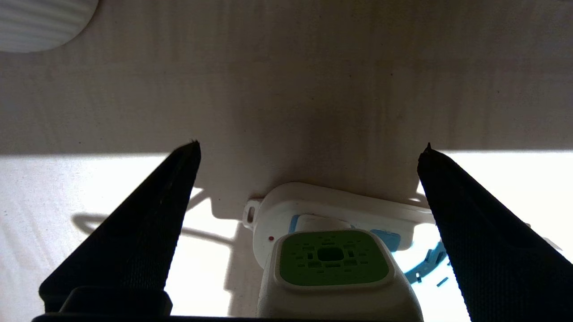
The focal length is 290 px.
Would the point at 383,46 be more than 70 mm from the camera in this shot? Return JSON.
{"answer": true}

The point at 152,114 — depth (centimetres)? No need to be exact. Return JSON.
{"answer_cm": 17}

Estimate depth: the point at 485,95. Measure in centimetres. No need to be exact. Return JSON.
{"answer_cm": 16}

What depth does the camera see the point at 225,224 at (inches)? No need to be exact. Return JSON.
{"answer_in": 8}

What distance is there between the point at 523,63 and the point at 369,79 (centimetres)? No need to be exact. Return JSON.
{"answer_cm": 8}

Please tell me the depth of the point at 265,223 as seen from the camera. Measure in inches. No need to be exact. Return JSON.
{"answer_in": 7}

